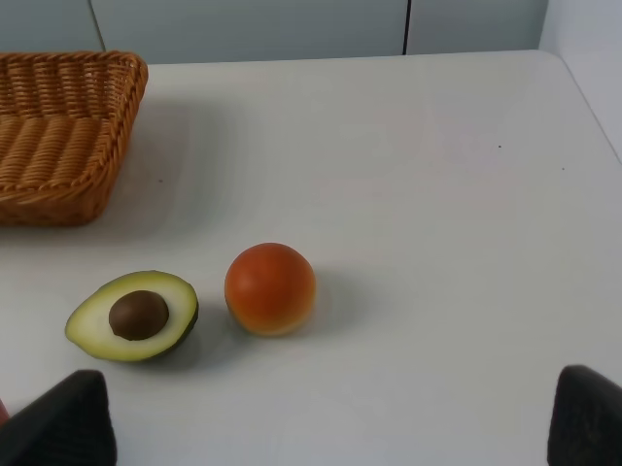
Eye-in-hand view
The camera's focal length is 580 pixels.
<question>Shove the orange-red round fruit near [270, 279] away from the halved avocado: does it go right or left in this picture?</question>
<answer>right</answer>
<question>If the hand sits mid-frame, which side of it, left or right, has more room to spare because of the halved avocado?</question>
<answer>right</answer>
